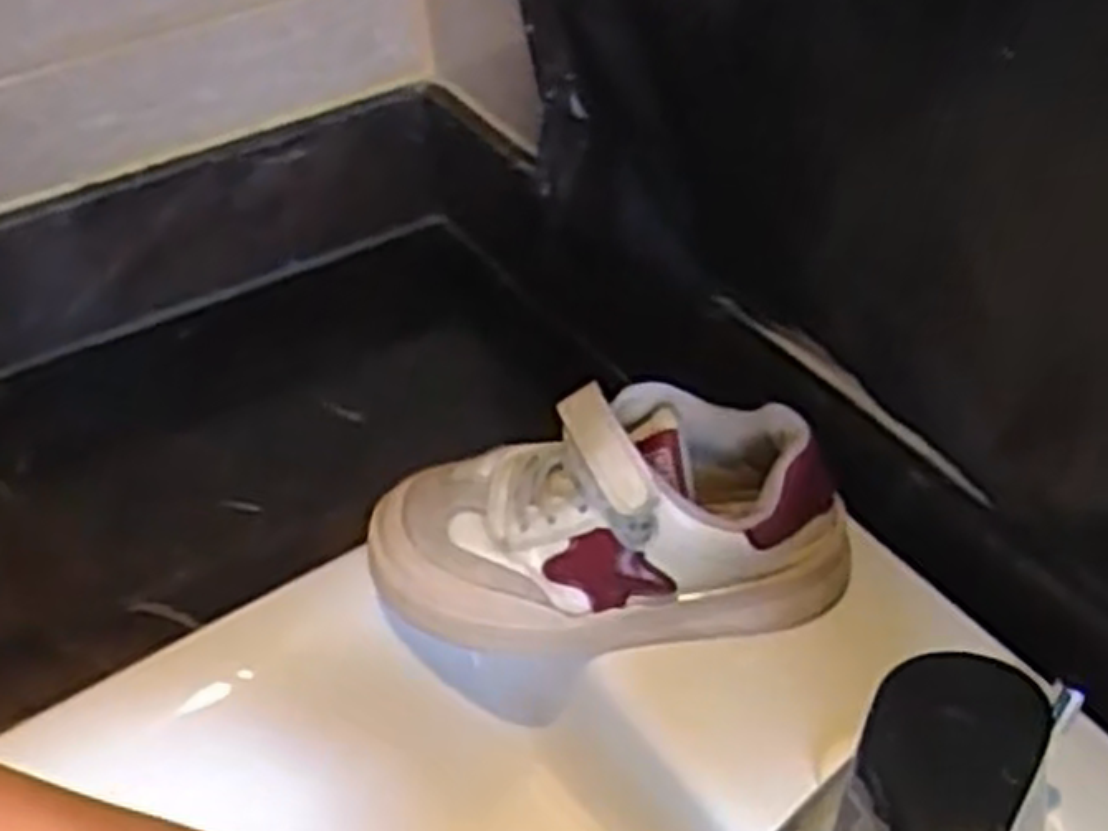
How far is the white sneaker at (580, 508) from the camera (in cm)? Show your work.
Opposite edges: (368, 554), (837, 490)
Physical size parallel to the image plane ≈ 19.1 cm
Size in the image = sqrt((837 - 368)^2 + (554 - 490)^2) = 473 px
Focal length ≈ 1240 px
Distance from the camera = focal length * physical size / size in the image = 1240 * 19.1 / 473 = 50.1 cm
